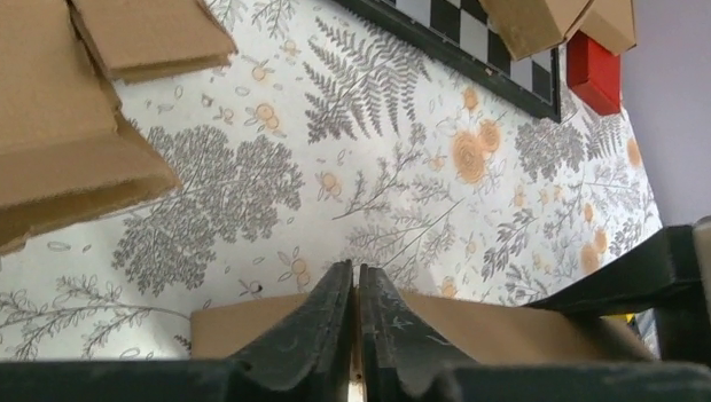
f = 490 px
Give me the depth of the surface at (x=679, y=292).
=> About 0.192 metres.
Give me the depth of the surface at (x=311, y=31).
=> About 0.334 metres.
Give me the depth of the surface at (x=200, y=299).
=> About 0.257 metres.
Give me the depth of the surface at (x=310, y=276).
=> About 0.302 metres.
